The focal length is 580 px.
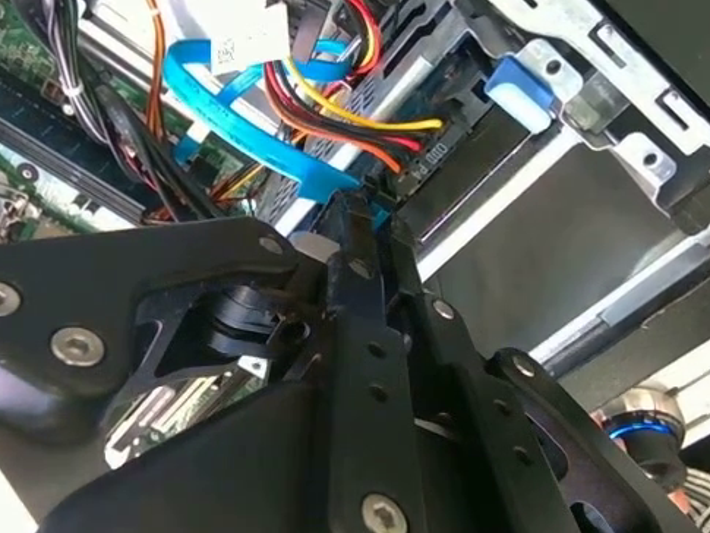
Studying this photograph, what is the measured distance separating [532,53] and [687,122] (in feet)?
0.122

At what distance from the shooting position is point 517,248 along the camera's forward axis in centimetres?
25.0

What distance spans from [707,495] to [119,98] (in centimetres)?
79.6

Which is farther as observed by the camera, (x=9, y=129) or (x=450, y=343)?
(x=9, y=129)

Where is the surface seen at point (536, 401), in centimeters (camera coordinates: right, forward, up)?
(3.4, 11.1, -2.6)

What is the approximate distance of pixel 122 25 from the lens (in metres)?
0.276

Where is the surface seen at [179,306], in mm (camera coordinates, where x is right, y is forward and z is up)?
(-29, 93, -7)

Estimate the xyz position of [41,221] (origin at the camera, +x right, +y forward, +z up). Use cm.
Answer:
(-18.1, 32.5, 2.6)

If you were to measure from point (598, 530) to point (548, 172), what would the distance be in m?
0.188

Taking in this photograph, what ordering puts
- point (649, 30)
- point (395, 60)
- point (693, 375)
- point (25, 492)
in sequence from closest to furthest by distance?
1. point (25, 492)
2. point (649, 30)
3. point (395, 60)
4. point (693, 375)

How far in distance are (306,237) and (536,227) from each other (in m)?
0.145

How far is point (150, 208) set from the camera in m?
0.273

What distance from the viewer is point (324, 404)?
0.256 feet

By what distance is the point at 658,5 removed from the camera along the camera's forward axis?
11.3cm

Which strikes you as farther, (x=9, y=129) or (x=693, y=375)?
(x=693, y=375)

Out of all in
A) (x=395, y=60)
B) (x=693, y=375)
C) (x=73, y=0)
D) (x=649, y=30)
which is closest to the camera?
(x=649, y=30)

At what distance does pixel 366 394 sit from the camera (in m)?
0.080

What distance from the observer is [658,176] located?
15.0cm

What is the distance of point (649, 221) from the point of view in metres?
0.173

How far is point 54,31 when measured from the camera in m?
0.202

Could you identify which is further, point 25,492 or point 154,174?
point 154,174

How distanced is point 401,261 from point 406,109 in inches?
1.61
